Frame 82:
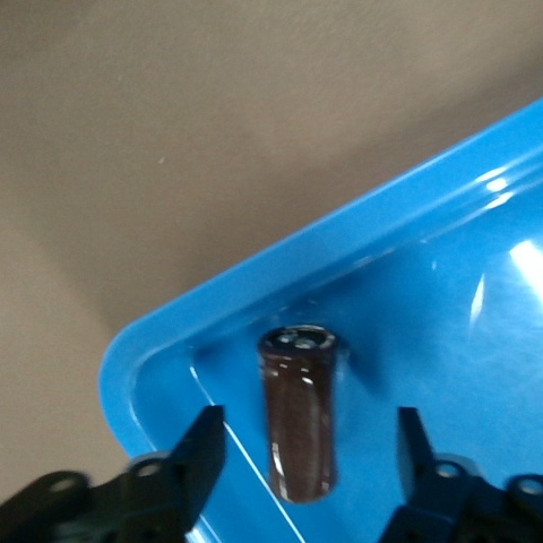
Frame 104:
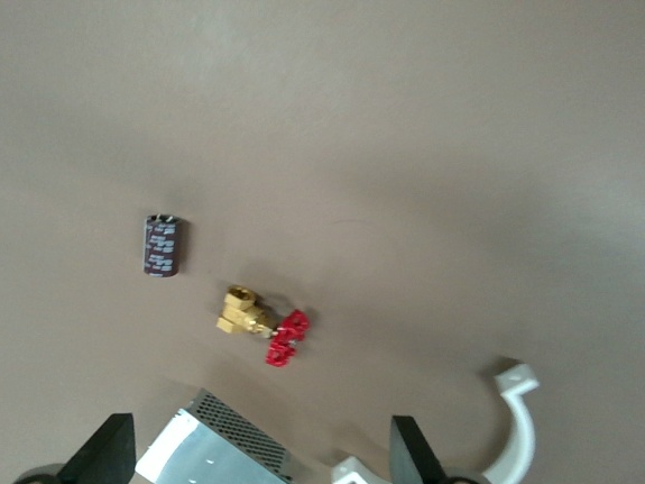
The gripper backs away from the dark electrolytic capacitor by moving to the right.
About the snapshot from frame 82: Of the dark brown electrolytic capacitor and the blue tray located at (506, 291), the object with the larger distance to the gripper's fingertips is the blue tray.
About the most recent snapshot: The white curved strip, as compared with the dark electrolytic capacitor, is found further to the right in the image.
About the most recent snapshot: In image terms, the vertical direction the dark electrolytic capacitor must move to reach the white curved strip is down.
